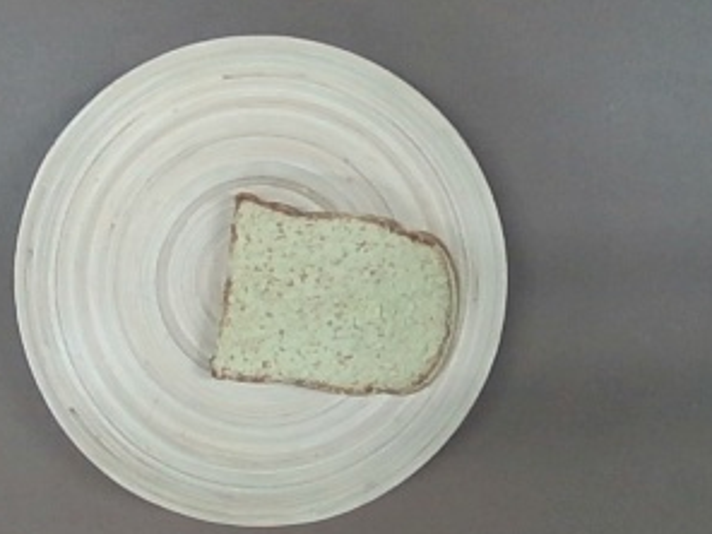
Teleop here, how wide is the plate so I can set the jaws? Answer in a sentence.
It measures about 29.8cm.
